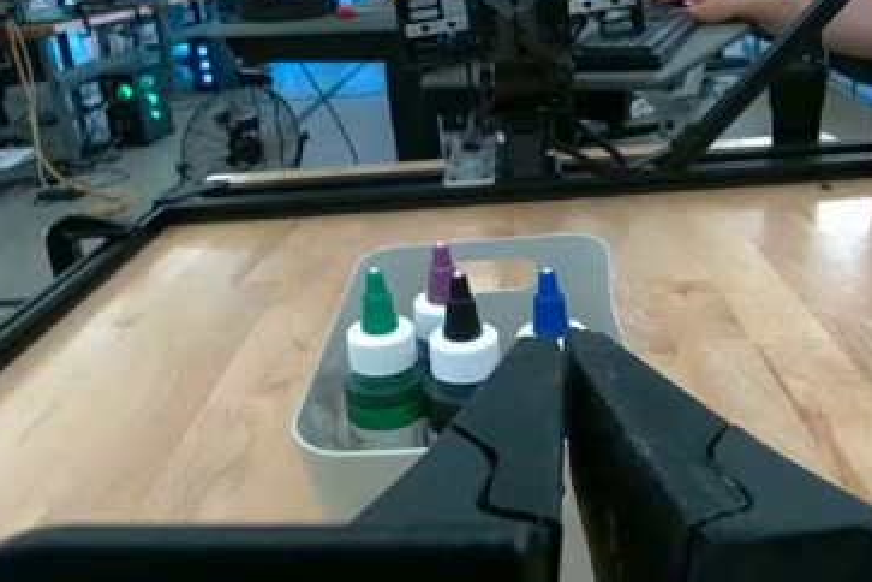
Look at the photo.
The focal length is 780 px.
Prompt: For this frame, decide whether the end effector is aligned with the bottle @ x=387, y=410 to within 50 mm.
A) No B) Yes
Response: A

Prompt: How far ahead, along the approach direction, is the bottle @ x=387, y=410 from the gripper fingers?
A) 169 mm B) 86 mm C) 44 mm
Response: A

